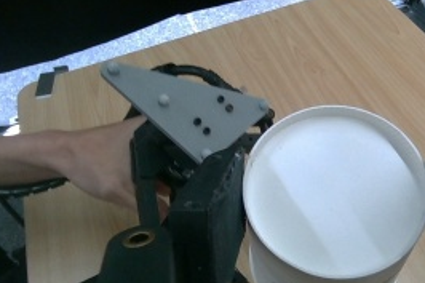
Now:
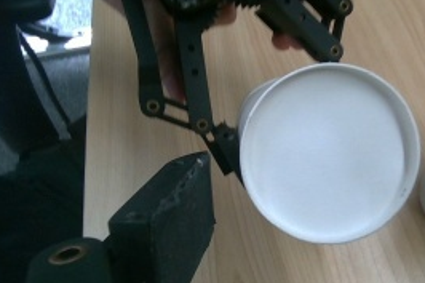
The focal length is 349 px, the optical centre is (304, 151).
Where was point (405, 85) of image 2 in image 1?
hidden
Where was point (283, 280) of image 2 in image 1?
out of view
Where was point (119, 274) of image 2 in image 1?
on the gripper
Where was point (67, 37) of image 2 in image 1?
[5, 126]
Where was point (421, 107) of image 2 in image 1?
hidden
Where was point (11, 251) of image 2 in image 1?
out of view
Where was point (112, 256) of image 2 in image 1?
on the gripper
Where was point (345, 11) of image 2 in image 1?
moved
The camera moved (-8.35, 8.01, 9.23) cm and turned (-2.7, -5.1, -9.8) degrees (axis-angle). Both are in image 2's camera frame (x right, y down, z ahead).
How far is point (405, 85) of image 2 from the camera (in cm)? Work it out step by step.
Same point in image 1: hidden, so can't triangulate
Estimated depth ≈ 31.8 cm
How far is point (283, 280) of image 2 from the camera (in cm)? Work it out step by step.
Same point in image 1: out of view, so can't triangulate
Estimated depth ≈ 23.0 cm
